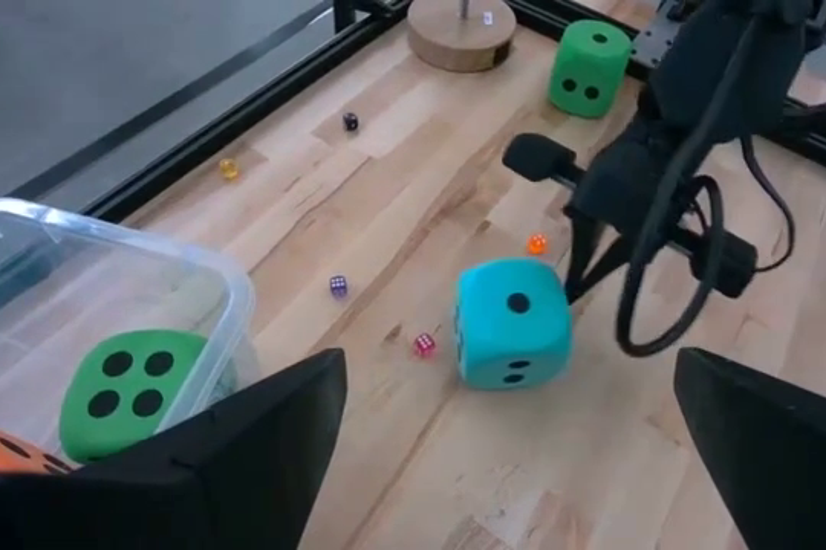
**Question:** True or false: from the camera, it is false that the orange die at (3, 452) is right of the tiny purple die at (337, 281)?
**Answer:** True.

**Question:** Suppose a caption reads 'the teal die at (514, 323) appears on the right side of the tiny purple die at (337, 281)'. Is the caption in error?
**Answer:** No.

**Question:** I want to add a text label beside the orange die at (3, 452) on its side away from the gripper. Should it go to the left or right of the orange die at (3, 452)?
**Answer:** Left.

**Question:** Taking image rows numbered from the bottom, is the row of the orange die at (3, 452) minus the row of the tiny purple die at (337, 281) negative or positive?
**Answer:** Negative.

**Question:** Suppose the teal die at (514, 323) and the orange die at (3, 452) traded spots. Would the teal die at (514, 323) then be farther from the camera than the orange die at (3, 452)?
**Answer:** No.

